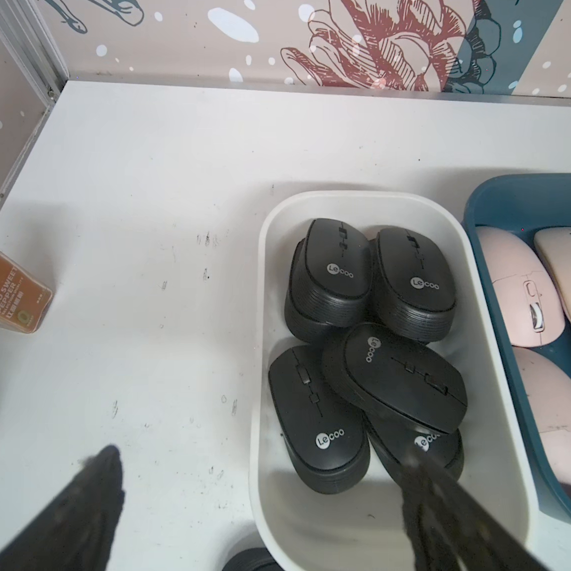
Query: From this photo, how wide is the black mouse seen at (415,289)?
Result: 5.8cm
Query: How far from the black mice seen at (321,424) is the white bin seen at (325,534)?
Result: 7.0cm
